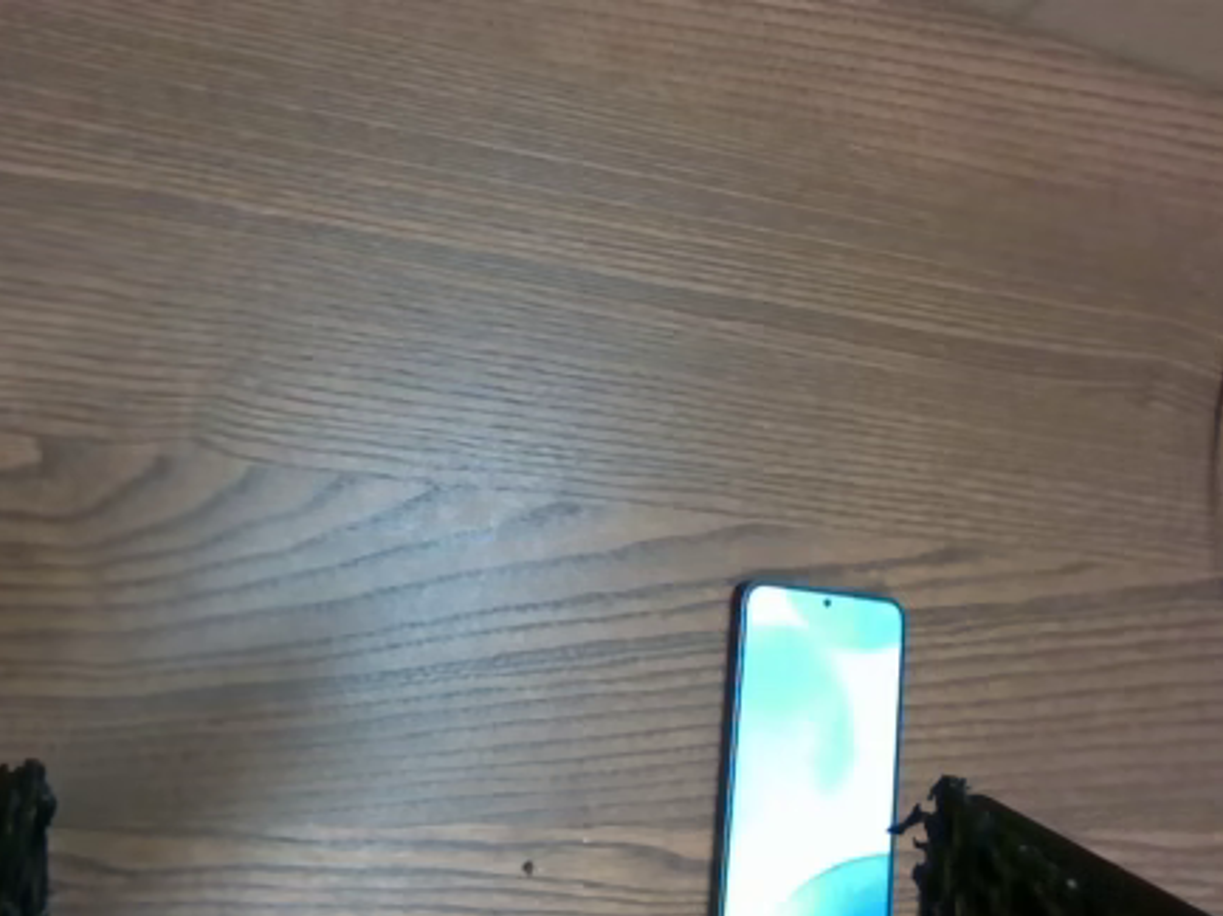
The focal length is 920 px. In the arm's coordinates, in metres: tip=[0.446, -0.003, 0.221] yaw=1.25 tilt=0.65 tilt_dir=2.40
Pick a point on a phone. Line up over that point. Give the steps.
Phone: at (804, 886)
Spot straight below the gripper: (291, 690)
Offset right in the image ≈ 0.193 m
Offset up in the image ≈ -0.075 m
Image right, in the arm's axes = (cos(yaw), sin(yaw)) = (cos(1.25), sin(1.25)) = (0.315, 0.949)
Image up, in the arm's axes = (-sin(yaw), cos(yaw)) = (-0.949, 0.315)
Move = offset right * image right + offset up * image up = 0.193 * (0.315, 0.949) + (-0.075) * (-0.949, 0.315) = (0.132, 0.160) m
Goal = tip + move = (0.446, -0.003) + (0.132, 0.160) = (0.578, 0.157) m
Length of the move = sqrt(0.132^2 + 0.160^2) = 0.207 m
Lined up to begin with (within 0.02 m)? 0.207 >= 0.02, so no
